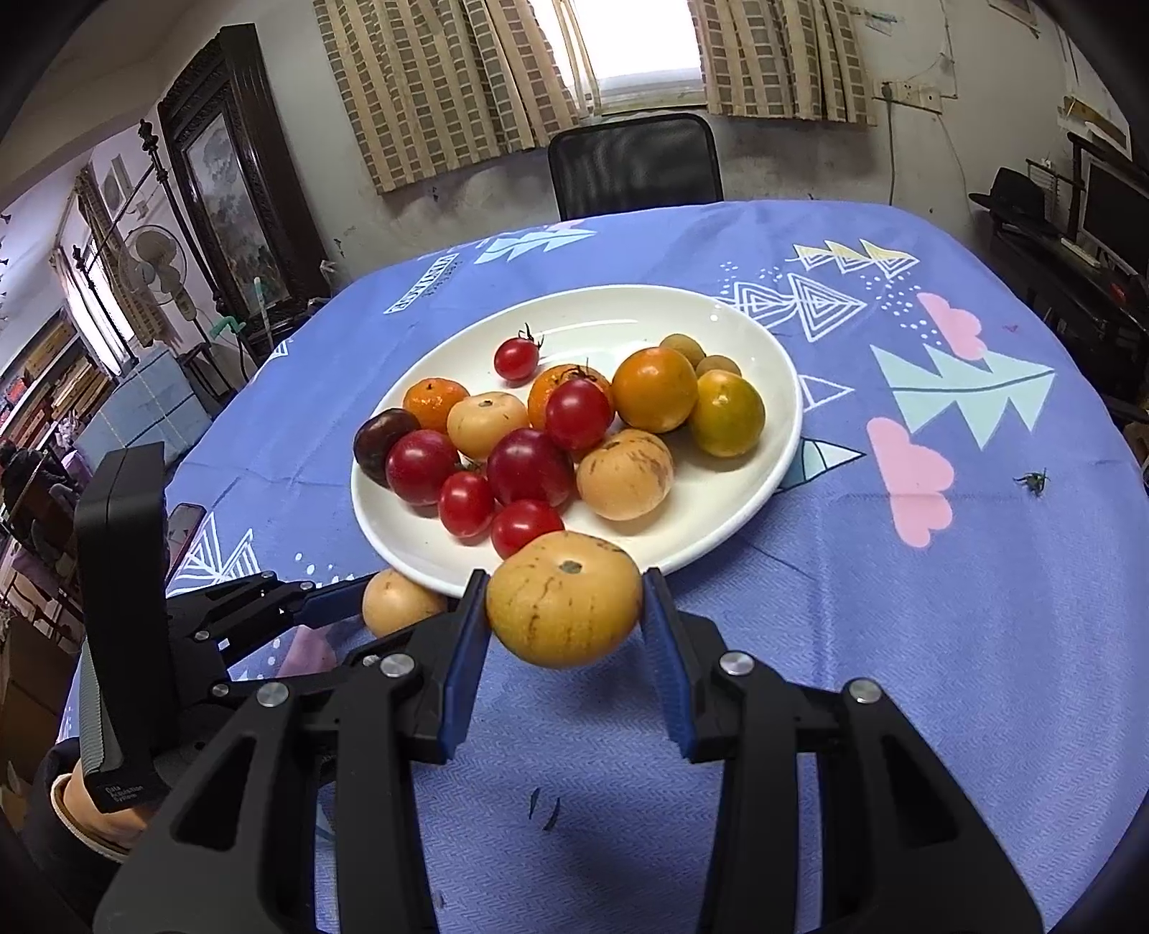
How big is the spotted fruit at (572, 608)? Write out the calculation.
True size ≈ 3.5 cm
Edge pixels: (524, 546), (608, 654)
Size in pixels = √((608 - 524)² + (654 - 546)²) = 137 px
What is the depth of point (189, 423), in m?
0.843
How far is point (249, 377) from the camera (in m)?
1.643
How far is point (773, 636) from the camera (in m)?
0.153
